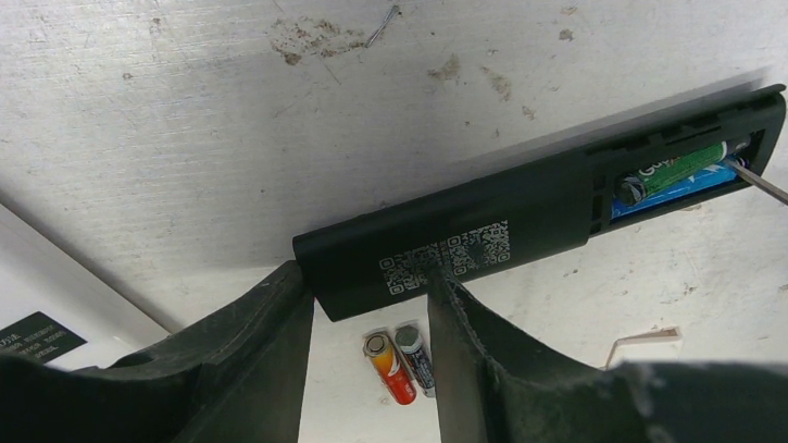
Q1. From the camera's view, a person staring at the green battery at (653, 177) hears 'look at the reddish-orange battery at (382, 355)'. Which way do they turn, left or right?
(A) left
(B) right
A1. A

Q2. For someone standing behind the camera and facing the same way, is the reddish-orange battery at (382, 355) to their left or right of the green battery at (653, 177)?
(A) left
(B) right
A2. A

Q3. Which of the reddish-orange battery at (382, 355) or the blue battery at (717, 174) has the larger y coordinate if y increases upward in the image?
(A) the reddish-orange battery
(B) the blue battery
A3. B

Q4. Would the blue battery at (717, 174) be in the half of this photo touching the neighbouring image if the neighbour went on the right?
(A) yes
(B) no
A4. A

